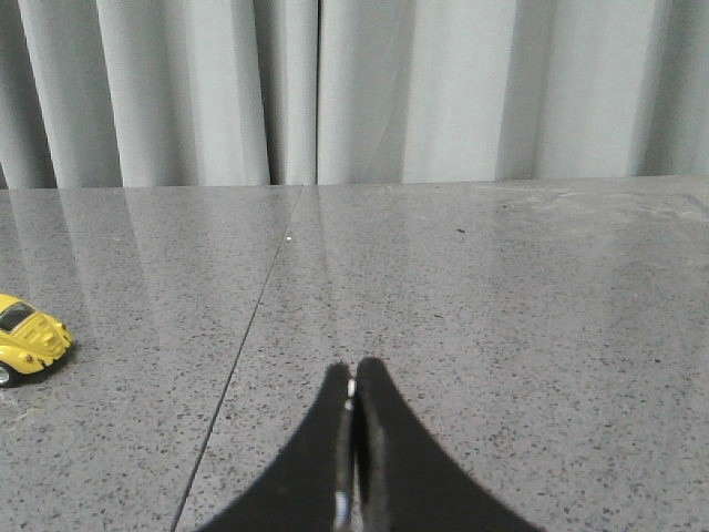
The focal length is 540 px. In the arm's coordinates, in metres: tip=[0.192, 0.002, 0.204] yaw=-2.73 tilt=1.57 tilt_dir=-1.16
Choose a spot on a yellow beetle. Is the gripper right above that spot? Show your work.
Yellow beetle: at (36, 338)
Going straight down, the gripper lands: below the image
Gap right in the image: about -0.184 m
Gap up in the image: about 0.169 m
Image right, in the arm's axes = (cos(yaw), sin(yaw)) = (cos(-2.73), sin(-2.73)) = (-0.916, -0.400)
Image up, in the arm's axes = (-sin(yaw), cos(yaw)) = (0.400, -0.916)
Move = gap right * image right + gap up * image up = -0.184 * (-0.916, -0.400) + 0.169 * (0.400, -0.916) = (0.236, -0.081) m
New position = tip + move = (0.192, 0.002) + (0.236, -0.081) = (0.428, -0.079) m
Length of the move = sqrt(0.236^2 + (-0.081)^2) = 0.250 m
Lined up (within 0.02 m)? 0.250 >= 0.02, so no
